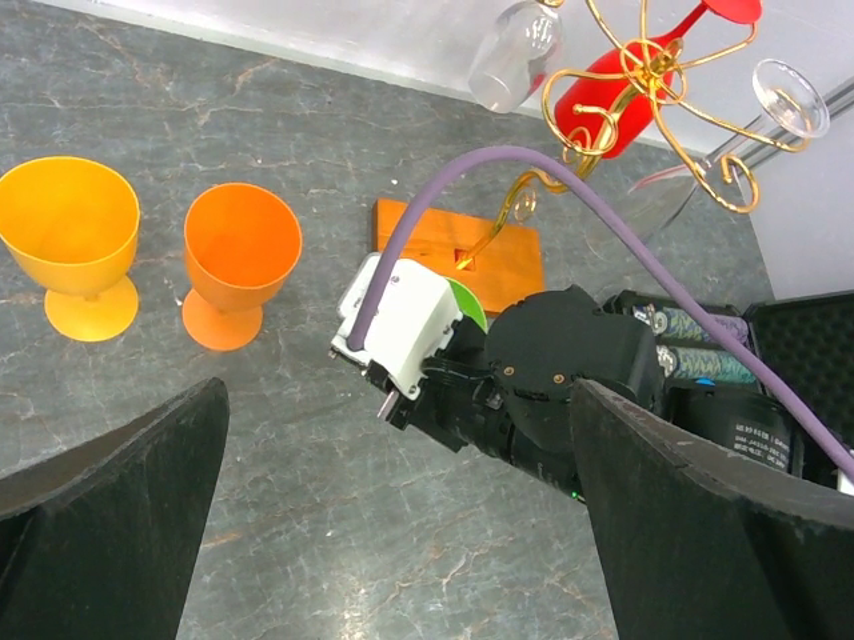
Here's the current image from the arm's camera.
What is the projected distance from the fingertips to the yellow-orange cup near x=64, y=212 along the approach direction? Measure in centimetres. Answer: 24.8 centimetres
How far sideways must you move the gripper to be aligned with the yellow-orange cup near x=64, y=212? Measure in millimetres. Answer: left: 248 millimetres
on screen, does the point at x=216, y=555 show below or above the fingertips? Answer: below
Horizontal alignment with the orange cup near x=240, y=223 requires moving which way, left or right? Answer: left
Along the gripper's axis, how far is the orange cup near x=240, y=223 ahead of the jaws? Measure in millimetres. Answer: 270 millimetres
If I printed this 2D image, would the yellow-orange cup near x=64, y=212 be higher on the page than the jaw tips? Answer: yes
